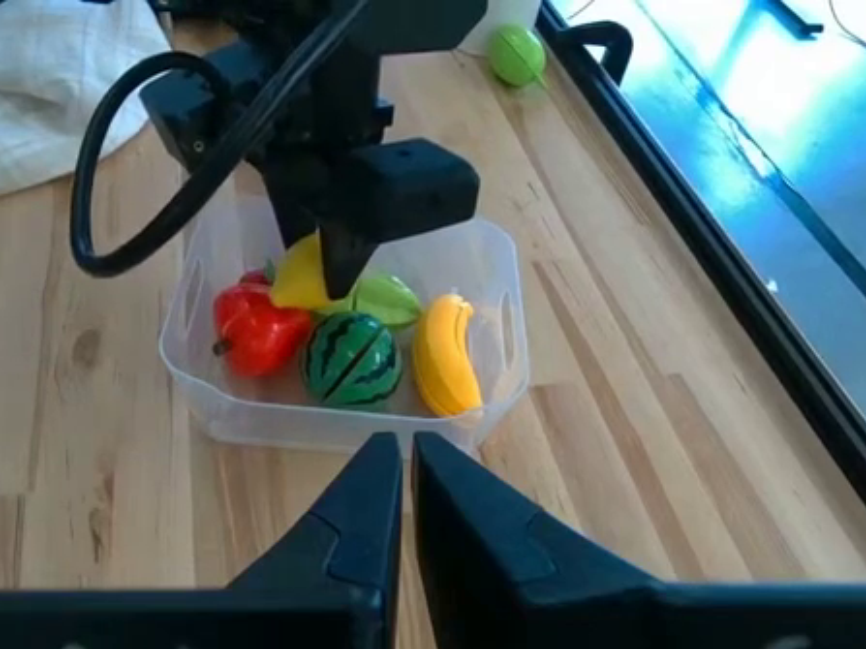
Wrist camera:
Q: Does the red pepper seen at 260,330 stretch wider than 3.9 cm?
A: yes
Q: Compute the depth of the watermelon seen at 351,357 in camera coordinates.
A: Its depth is about 37.7 cm.
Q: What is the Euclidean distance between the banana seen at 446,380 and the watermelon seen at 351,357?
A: The distance is about 6.0 cm.
